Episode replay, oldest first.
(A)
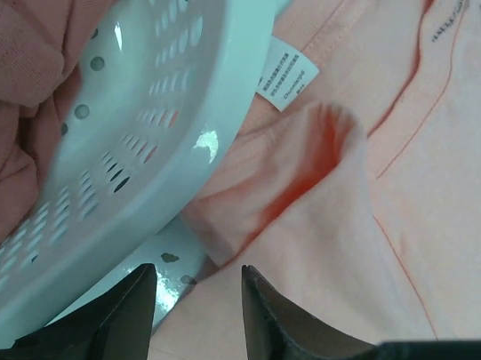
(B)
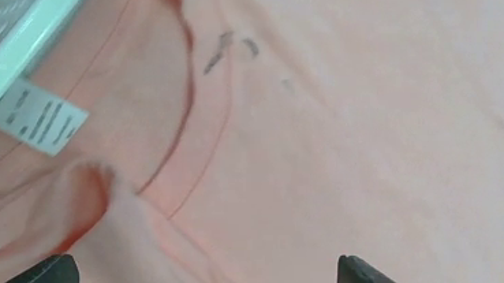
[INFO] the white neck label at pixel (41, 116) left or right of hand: left
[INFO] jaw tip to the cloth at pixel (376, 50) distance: 0.22 metres
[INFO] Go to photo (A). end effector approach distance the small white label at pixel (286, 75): 0.08 metres
